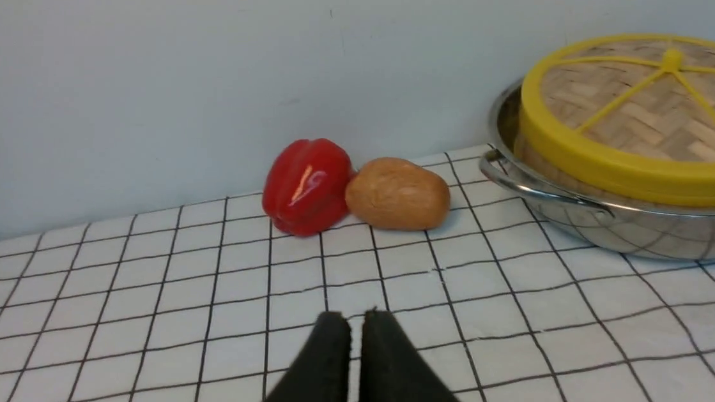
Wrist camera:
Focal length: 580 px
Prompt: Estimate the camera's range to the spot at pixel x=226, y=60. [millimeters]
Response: 526 millimeters

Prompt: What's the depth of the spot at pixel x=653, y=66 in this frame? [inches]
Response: 18.7 inches

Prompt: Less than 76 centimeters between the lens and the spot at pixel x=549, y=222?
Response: yes

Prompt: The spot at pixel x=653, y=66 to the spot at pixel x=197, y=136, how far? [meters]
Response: 0.406 meters

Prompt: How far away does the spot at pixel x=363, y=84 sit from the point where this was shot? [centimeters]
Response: 56.6 centimeters

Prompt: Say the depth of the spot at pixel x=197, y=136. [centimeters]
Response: 56.1 centimeters

